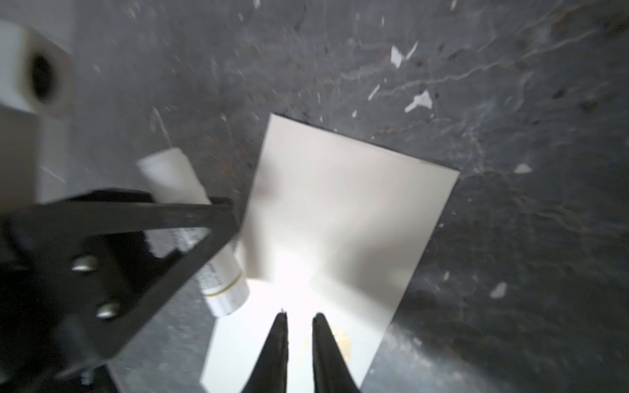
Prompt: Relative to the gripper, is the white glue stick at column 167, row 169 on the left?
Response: yes

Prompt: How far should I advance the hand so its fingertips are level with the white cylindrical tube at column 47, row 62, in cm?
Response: Moving straight along its axis, the tool tip reaches the level of the white cylindrical tube at column 47, row 62 after 5.7 centimeters.

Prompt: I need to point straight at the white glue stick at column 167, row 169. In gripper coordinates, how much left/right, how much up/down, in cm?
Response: The sideways and vertical offset from the gripper's axis to the white glue stick at column 167, row 169 is 6.6 centimeters to the left and 4.9 centimeters up.

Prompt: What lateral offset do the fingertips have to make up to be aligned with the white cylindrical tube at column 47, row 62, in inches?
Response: In the left-right direction, the white cylindrical tube at column 47, row 62 is displaced from the claw by 4.5 inches to the left.

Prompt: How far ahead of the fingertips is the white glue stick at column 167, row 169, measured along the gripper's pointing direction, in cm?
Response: The remaining forward travel before the fingers are even with the white glue stick at column 167, row 169 is 4.5 centimeters.

